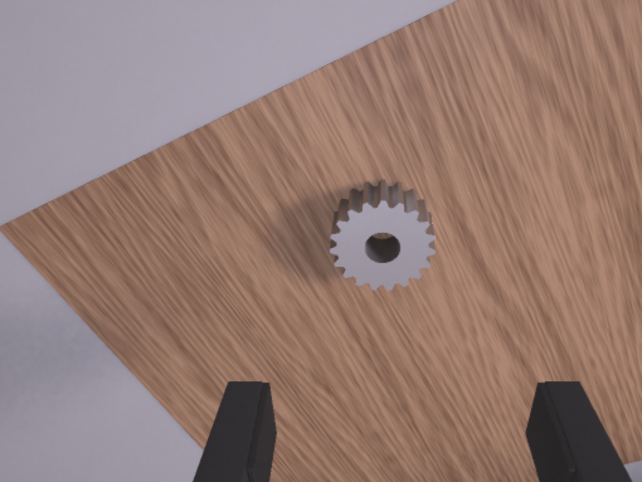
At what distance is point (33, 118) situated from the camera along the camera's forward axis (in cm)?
21.5

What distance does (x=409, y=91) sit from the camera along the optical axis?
0.640 feet

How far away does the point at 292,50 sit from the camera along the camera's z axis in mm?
193

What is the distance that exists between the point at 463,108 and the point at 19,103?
16.6cm

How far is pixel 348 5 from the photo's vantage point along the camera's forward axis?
0.183 metres

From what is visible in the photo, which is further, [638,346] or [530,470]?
[530,470]

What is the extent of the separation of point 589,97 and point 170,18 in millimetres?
149

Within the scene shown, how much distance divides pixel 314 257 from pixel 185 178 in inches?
2.43

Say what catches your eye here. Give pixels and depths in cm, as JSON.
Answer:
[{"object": "gear", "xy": [387, 252], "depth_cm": 21.8}]

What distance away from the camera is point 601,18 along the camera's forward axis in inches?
6.94

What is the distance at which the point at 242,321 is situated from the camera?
0.847 ft

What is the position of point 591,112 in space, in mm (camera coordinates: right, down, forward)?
(97, -46, 192)

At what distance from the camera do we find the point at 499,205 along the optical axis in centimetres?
21.5

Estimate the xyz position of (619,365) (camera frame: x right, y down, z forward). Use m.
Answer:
(0.142, 0.059, 0.252)

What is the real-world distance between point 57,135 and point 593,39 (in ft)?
0.653

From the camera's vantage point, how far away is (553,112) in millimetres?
194
